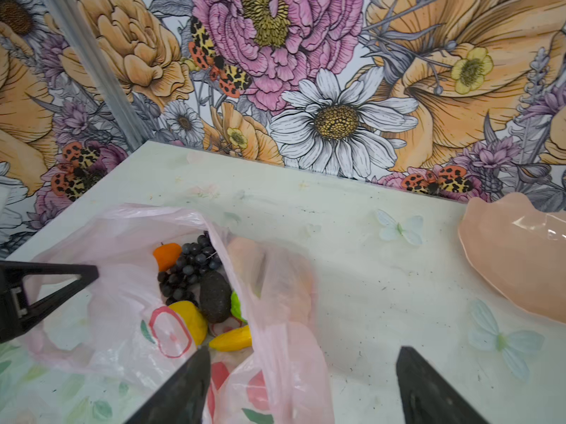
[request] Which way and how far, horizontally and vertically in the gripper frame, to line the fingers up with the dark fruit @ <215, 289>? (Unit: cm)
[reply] The alignment correction needed for the dark fruit @ <215, 289> in the gripper's frame is 14.0 cm left and 17.5 cm down.
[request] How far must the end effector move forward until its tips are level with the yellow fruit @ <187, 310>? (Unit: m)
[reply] 0.207 m forward.
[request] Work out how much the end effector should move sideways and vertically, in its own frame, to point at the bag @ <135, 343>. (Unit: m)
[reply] To center the bag @ <135, 343> on the tool axis, the gripper moves 0.188 m left and 0.145 m down.
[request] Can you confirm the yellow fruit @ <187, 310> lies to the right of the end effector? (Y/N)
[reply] N.
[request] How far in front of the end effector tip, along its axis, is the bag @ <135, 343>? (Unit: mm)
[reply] 124 mm ahead.
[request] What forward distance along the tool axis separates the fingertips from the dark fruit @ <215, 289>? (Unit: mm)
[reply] 242 mm along the approach axis.
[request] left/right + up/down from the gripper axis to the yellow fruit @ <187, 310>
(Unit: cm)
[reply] Move the gripper 17.3 cm left and 18.2 cm down.
